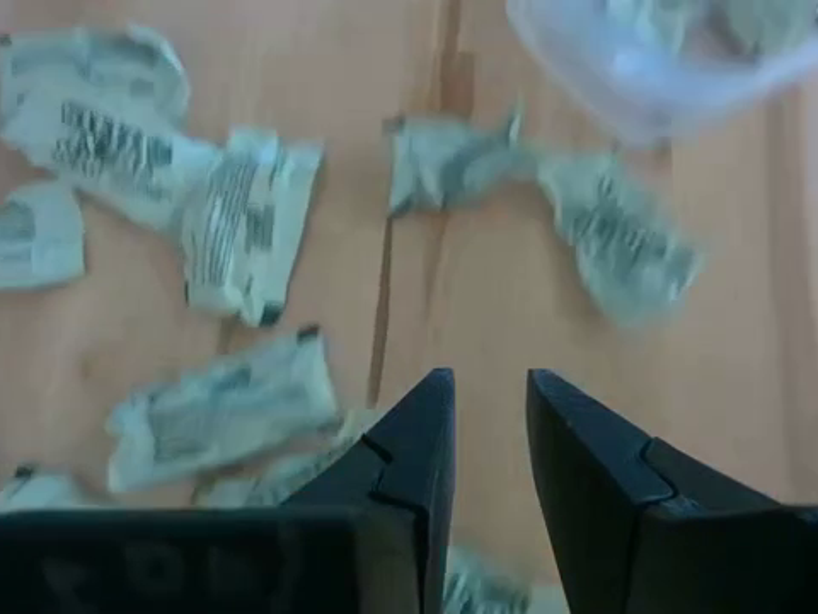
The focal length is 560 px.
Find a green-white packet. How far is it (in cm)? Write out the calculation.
Pixel: (193, 423)
Edge pixels: (117, 448), (328, 375)
Apparent size = √((328 - 117)² + (448 - 375)²) = 223 px
Actual size ≈ 5.5 cm
Distance from the camera = focal length × actual size / apparent size = 560 × 5.5 / 223 = 13.8 cm
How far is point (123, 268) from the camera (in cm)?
15.7
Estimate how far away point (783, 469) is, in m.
0.156
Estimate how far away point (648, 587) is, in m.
0.060
